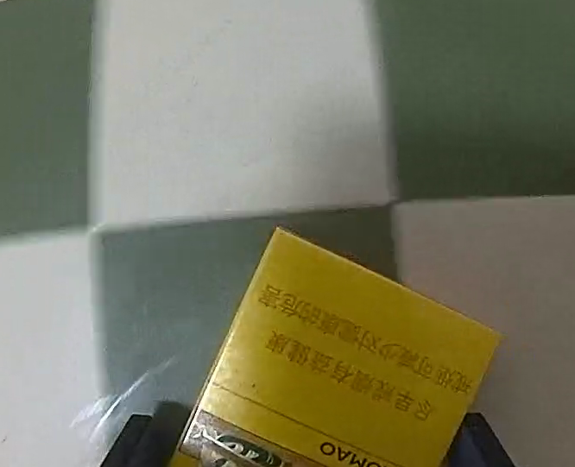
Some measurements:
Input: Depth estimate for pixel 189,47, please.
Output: Approx. 14.5 cm
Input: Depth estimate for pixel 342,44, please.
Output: Approx. 14.5 cm
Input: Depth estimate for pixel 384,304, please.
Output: Approx. 10.4 cm
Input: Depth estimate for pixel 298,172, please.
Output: Approx. 13.9 cm
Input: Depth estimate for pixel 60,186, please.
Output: Approx. 14.0 cm
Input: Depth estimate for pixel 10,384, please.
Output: Approx. 13.2 cm
